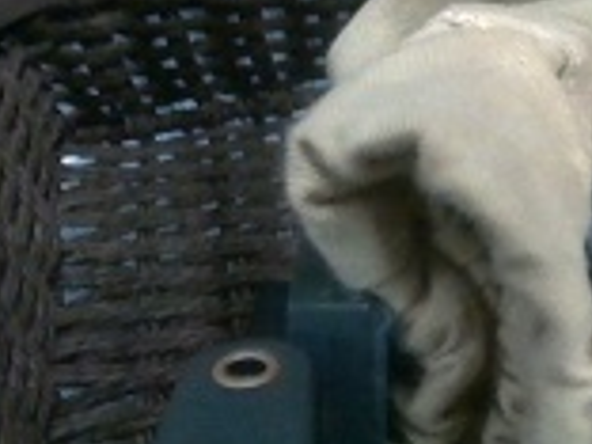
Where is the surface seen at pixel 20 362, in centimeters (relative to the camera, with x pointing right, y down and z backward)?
(-7.0, 3.6, -22.5)

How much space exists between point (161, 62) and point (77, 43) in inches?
1.06

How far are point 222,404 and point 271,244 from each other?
199 millimetres

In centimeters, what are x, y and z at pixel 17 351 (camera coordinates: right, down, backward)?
(-7.1, 3.3, -22.4)

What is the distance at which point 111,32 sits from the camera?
26.9cm

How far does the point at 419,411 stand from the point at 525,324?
0.017 meters

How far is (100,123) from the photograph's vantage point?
299 mm

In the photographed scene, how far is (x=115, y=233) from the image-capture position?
10.98 inches

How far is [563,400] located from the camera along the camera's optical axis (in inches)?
2.71

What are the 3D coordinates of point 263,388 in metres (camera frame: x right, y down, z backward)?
(-0.003, 0.014, -0.072)

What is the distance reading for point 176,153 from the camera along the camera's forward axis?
296mm

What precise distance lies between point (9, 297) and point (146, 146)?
90 mm

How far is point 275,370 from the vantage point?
0.075 metres

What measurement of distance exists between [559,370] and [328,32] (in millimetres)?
225

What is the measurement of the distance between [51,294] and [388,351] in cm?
19.6

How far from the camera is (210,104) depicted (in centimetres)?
29.8

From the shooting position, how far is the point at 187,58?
283 millimetres

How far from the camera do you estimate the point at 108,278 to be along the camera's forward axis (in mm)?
269
